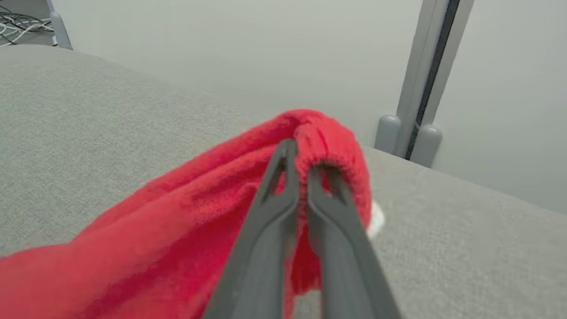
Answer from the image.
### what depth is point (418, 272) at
Around 244 mm

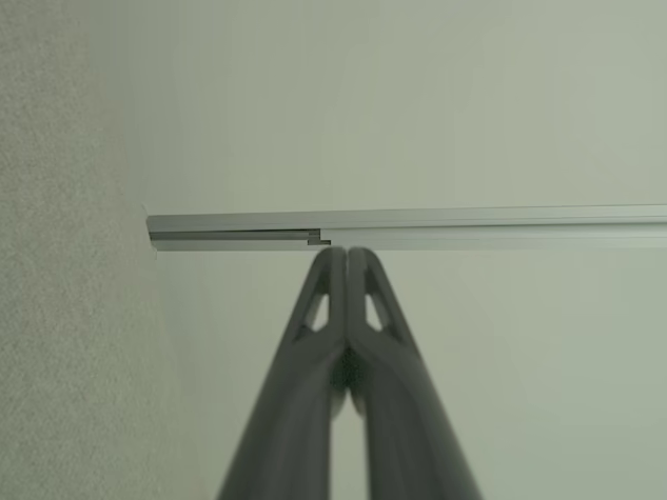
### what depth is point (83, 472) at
Around 298 mm

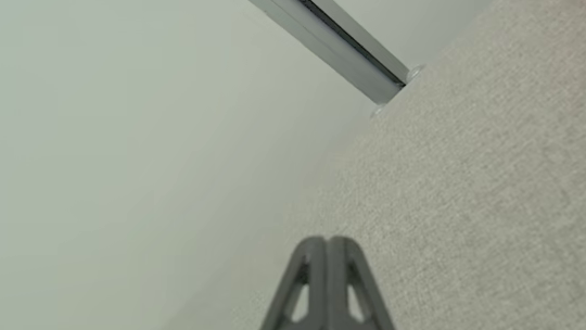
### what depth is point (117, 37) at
Around 697 mm

